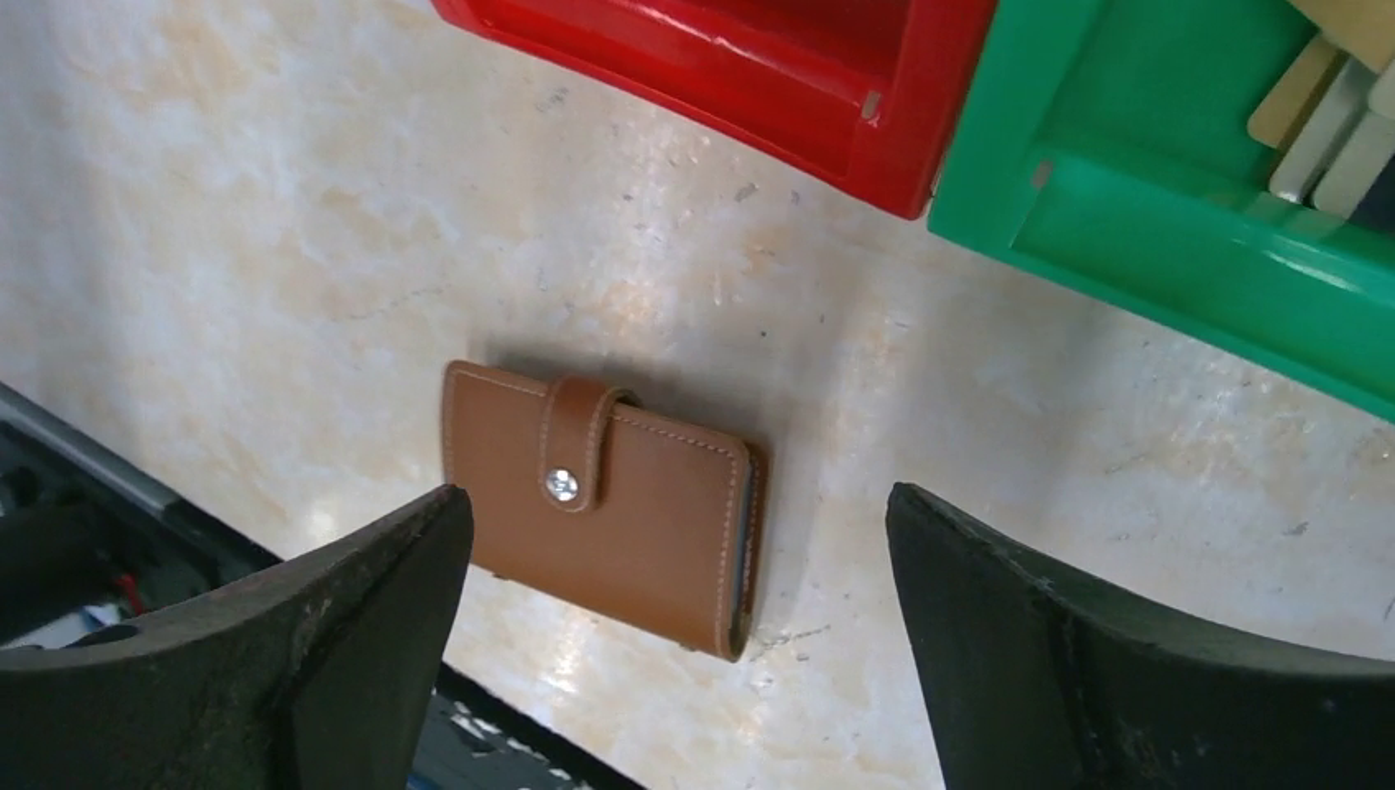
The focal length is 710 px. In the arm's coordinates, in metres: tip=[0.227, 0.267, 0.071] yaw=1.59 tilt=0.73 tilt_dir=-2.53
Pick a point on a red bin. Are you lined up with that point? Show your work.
Red bin: at (722, 66)
Spot straight below the gripper: (746, 445)
Gap right in the picture ≈ 0.006 m, after correcting for the viewing angle (in raw pixels, the point is left of the landing spot)
Gap up in the picture ≈ 0.083 m
Picture right, in the arm's axes = (cos(yaw), sin(yaw)) = (cos(1.59), sin(1.59)) = (-0.019, 1.000)
Picture up, in the arm's axes = (-sin(yaw), cos(yaw)) = (-1.000, -0.019)
Move = gap right * picture right + gap up * picture up = 0.006 * (-0.019, 1.000) + 0.083 * (-1.000, -0.019) = (-0.083, 0.004) m
Goal = tip + move = (0.227, 0.267) + (-0.083, 0.004) = (0.144, 0.271) m
Distance to move = sqrt((-0.083)^2 + 0.004^2) = 0.083 m
Lined up (within 0.02 m)? 0.083 >= 0.02, so no
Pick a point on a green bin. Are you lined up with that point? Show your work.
Green bin: at (1152, 180)
Spot straight below the gripper: (746, 445)
Gap right in the picture ≈ 0.076 m
Gap up in the picture ≈ 0.064 m
Picture right, in the arm's axes = (cos(yaw), sin(yaw)) = (cos(1.59), sin(1.59)) = (-0.019, 1.000)
Picture up, in the arm's axes = (-sin(yaw), cos(yaw)) = (-1.000, -0.019)
Move = gap right * picture right + gap up * picture up = 0.076 * (-0.019, 1.000) + 0.064 * (-1.000, -0.019) = (-0.065, 0.075) m
Goal = tip + move = (0.227, 0.267) + (-0.065, 0.075) = (0.162, 0.342) m
Distance to move = sqrt((-0.065)^2 + 0.075^2) = 0.099 m
Lined up (within 0.02 m)? 0.099 >= 0.02, so no
